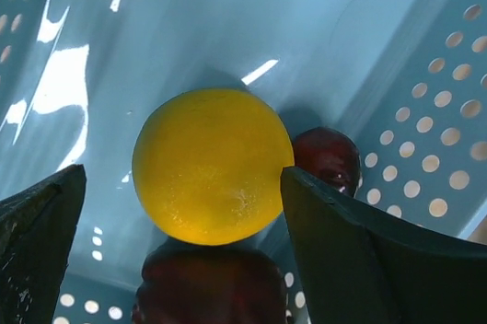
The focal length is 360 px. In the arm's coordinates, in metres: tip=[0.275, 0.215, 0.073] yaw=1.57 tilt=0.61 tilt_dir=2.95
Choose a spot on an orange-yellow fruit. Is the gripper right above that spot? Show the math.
Orange-yellow fruit: at (212, 154)
Spot straight below the gripper: (183, 171)
Offset right in the image ≈ 0.012 m
Offset up in the image ≈ 0.008 m
Image right, in the arm's axes = (cos(yaw), sin(yaw)) = (cos(1.57), sin(1.57)) = (0.001, 1.000)
Image up, in the arm's axes = (-sin(yaw), cos(yaw)) = (-1.000, 0.001)
Move = offset right × image right + offset up × image up = 0.012 × (0.001, 1.000) + 0.008 × (-1.000, 0.001) = (-0.008, 0.012) m
New position = tip + move = (0.275, 0.215) + (-0.008, 0.012) = (0.267, 0.227) m
Length of the move = √((-0.008)² + 0.012²) = 0.014 m
Lined up (within 0.02 m)? 0.014 < 0.02, so yes
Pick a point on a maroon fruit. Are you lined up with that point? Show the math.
Maroon fruit: at (326, 154)
Spot straight below the gripper: (183, 171)
Offset right in the image ≈ 0.073 m
Offset up in the image ≈ -0.003 m
Image right, in the arm's axes = (cos(yaw), sin(yaw)) = (cos(1.57), sin(1.57)) = (0.001, 1.000)
Image up, in the arm's axes = (-sin(yaw), cos(yaw)) = (-1.000, 0.001)
Move = offset right × image right + offset up × image up = 0.073 × (0.001, 1.000) + (-0.003) × (-1.000, 0.001) = (0.003, 0.073) m
New position = tip + move = (0.275, 0.215) + (0.003, 0.073) = (0.278, 0.288) m
Length of the move = √(0.003² + 0.073²) = 0.073 m
Lined up (within 0.02 m)? 0.073 ≥ 0.02, so no
